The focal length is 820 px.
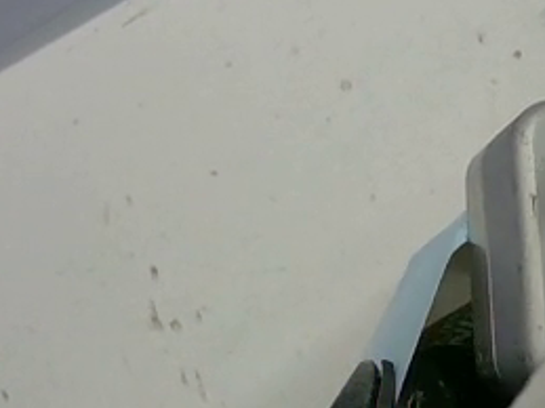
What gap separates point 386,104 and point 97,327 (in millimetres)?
215

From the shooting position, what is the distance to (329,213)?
1.590ft

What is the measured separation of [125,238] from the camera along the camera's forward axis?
0.519 metres

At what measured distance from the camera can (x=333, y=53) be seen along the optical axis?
53.9 cm

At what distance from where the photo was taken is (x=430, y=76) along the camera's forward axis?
0.508 m

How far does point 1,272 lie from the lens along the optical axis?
535 millimetres

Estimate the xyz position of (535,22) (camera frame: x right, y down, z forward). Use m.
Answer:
(0.164, -0.115, 0.504)

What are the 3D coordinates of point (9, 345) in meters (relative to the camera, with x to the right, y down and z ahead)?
(-0.150, 0.084, 0.509)

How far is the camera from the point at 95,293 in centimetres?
50.7

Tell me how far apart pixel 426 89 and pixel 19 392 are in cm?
29.5

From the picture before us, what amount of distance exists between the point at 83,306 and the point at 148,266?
0.044 m

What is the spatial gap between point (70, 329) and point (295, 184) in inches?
6.10

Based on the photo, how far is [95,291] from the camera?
20.00 inches

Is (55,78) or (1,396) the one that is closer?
(1,396)

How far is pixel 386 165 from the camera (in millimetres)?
489

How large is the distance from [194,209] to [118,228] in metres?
0.048

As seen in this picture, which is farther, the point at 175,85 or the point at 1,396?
the point at 175,85

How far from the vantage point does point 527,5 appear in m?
0.512

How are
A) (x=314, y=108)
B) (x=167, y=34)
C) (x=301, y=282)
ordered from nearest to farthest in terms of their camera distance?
(x=301, y=282)
(x=314, y=108)
(x=167, y=34)

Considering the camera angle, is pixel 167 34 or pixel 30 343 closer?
pixel 30 343

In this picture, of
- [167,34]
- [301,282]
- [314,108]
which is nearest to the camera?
[301,282]

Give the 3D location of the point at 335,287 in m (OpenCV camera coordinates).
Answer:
(0.036, 0.046, 0.461)

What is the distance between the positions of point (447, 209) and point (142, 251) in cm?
18.3
